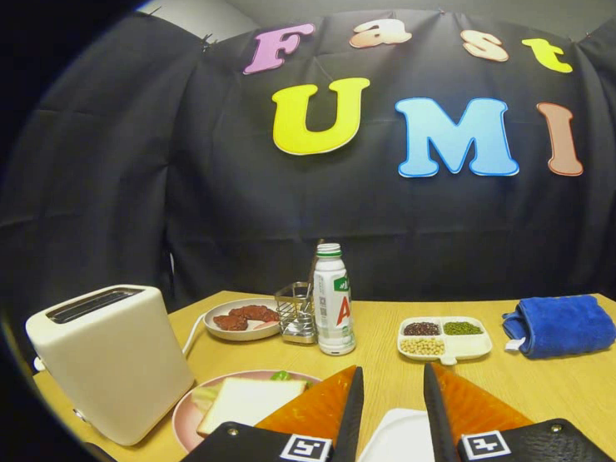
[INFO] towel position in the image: (x=561, y=325)
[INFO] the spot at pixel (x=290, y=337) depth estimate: 469 millimeters.
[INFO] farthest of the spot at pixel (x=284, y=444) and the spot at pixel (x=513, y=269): The spot at pixel (x=513, y=269).
